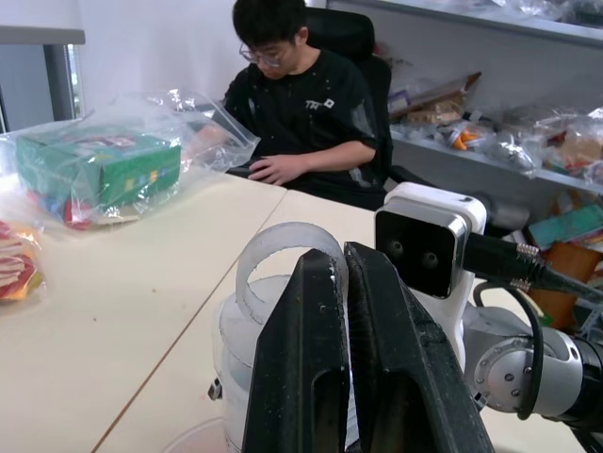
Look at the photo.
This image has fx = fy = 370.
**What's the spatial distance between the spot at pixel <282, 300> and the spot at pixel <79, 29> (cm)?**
87.7 cm

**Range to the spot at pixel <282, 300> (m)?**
0.075 m

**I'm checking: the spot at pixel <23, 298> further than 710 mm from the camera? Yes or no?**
No

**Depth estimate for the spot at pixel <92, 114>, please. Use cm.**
53.0 cm

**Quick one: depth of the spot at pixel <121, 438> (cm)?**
24.8 cm

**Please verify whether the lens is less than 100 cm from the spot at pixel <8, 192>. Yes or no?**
Yes

